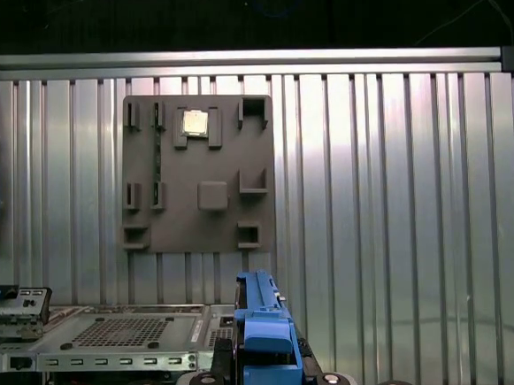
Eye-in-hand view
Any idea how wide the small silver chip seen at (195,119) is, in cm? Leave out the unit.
3.3
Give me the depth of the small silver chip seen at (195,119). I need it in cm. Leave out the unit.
47.0
